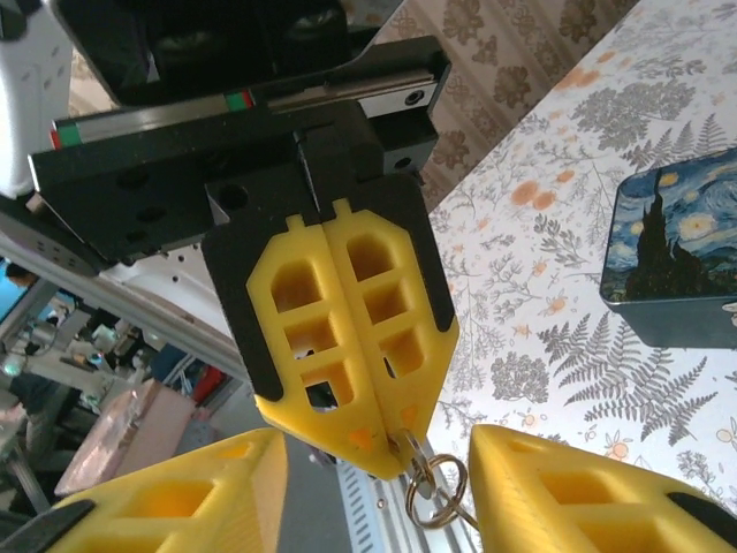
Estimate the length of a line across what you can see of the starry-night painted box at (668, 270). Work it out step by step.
Physical span ~ 14.2 cm
Opposite edges: (668, 166), (668, 346)
Span in the image = 346 - 166 = 180 px
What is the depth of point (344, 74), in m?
0.111
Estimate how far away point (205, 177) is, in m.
0.102
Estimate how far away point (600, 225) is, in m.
0.471
